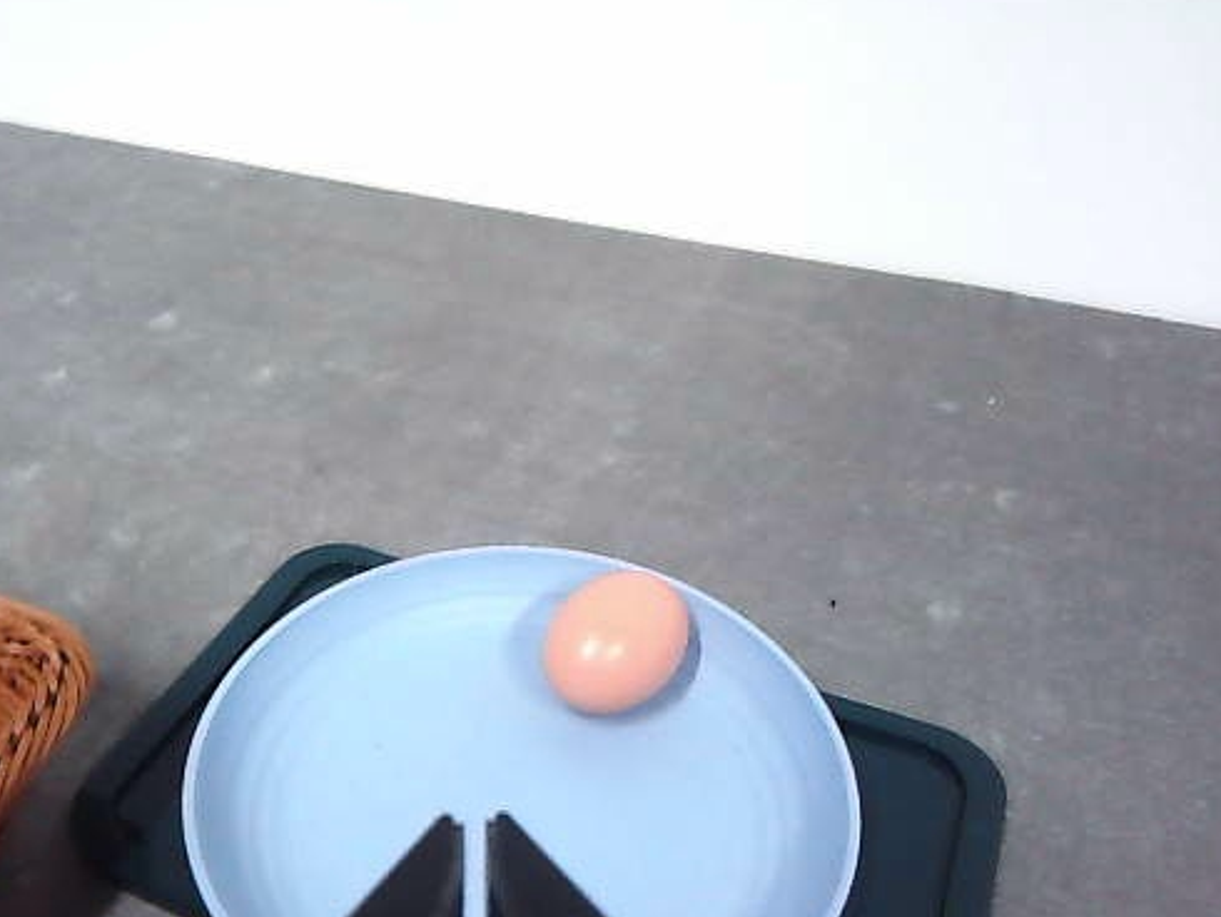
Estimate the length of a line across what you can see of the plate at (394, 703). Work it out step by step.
Real size ~ 19.5 cm
Edges: (196, 872), (839, 734)
Size in the image = sqrt((839 - 196)**2 + (872 - 734)**2) = 658 px
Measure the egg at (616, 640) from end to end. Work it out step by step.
Real size ~ 5.3 cm
Edges: (561, 696), (671, 587)
Size in the image = sqrt((671 - 561)**2 + (696 - 587)**2) = 155 px
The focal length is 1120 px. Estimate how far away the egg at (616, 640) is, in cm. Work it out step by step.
Depth = focal length * real size / size in the image = 1120 * 5.3 / 155 = 38.3 cm
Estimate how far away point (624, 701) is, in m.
0.366
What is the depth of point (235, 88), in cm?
73.8
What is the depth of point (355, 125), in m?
0.721
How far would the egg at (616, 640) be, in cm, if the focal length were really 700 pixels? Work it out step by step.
Depth = focal length * real size / size in the image = 700 * 5.3 / 155 = 23.9 cm
